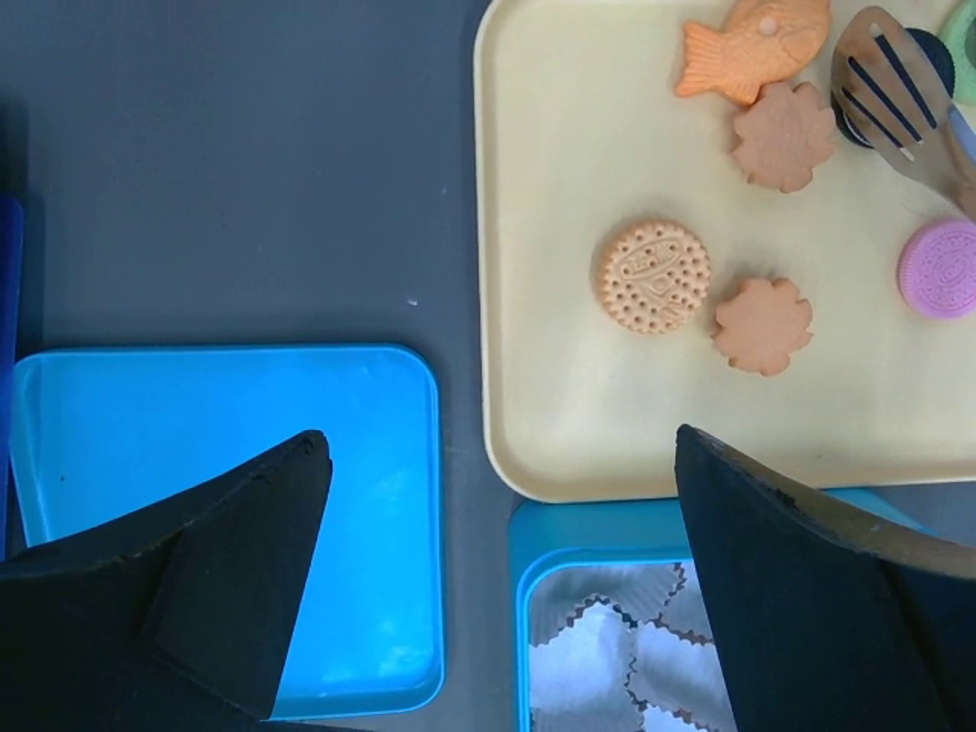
my fingertips and the round dotted orange cookie @ (656, 267): how far apart? Use inches.
5.4 inches
Which one is the hand closer to, the flower-shaped orange cookie @ (764, 321) or the fish-shaped orange cookie @ (770, 38)?
the flower-shaped orange cookie
Tell the distance of the fingers tips to the pink cookie @ (937, 267). Use inches.
9.4 inches
